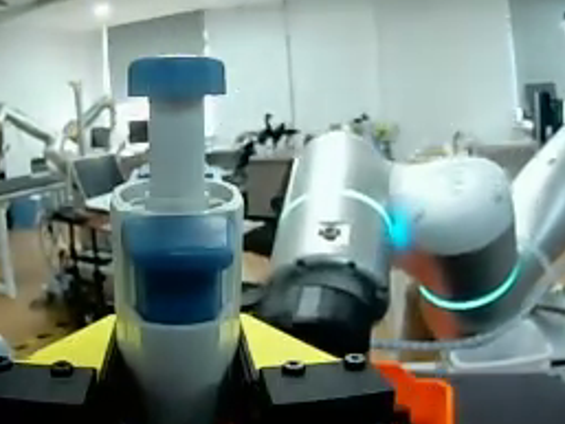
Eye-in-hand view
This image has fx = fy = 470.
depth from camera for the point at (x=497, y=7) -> around 449 cm
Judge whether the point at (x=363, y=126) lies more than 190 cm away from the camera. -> yes
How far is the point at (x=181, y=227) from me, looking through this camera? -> around 12 cm
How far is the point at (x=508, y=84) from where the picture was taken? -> around 466 cm
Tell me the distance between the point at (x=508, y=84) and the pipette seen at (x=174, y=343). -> around 541 cm
